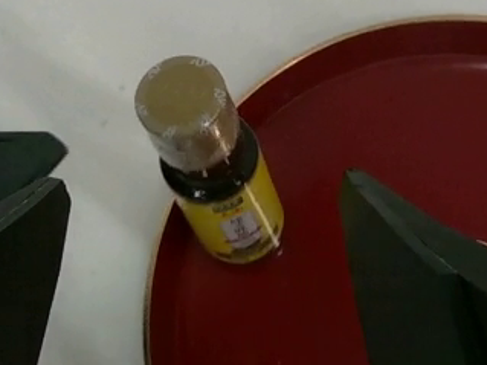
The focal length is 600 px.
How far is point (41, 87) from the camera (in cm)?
37.2
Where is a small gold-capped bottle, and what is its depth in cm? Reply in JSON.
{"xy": [211, 159], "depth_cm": 19.1}
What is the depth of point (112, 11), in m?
0.390
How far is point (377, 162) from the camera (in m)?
0.318
